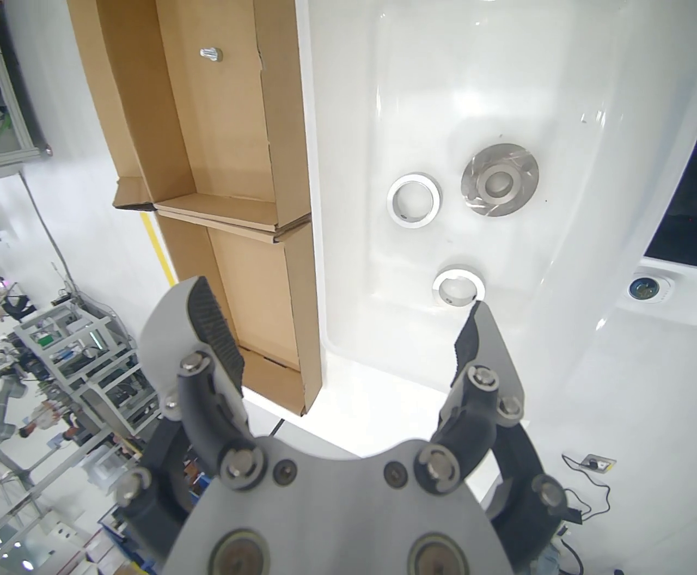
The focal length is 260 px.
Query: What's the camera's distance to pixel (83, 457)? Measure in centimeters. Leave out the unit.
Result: 310.1
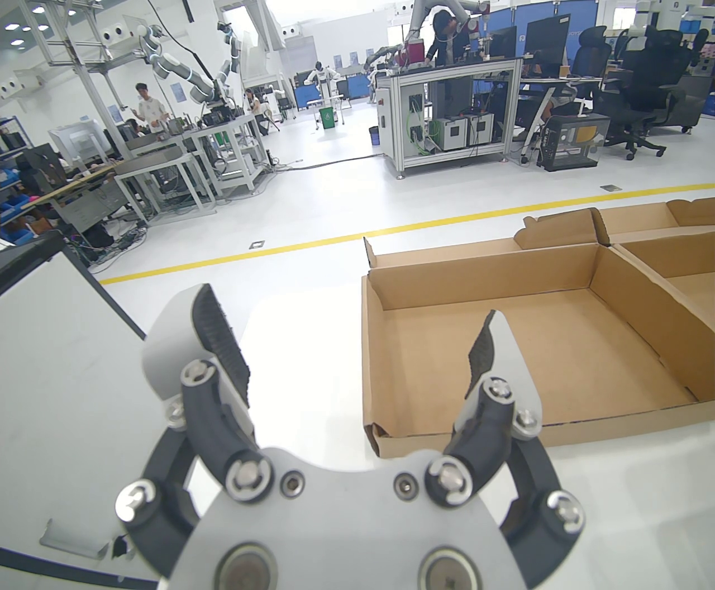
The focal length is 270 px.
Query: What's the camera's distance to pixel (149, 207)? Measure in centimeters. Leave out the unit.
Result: 349.1
